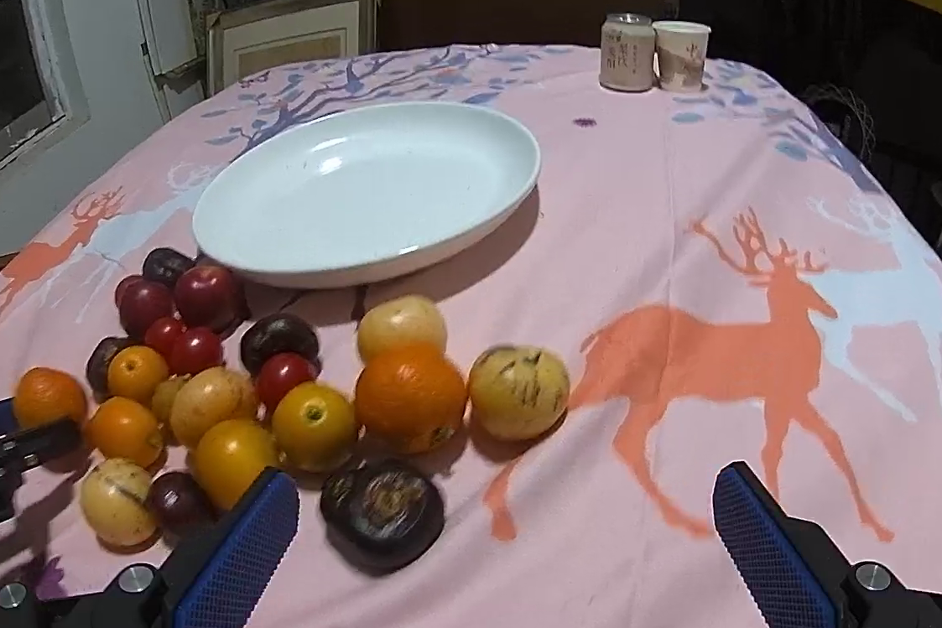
- If crop_x is updated from the dark wrinkled fruit at (97, 367)'s center x to the orange at (410, 390)'s center x, does the crop move toward the left or right?
- right
- If the robot pushed the dark wrinkled fruit at (97, 367) sideways toward the orange at (410, 390), would it push to the right or left, as seen by the camera?
- right
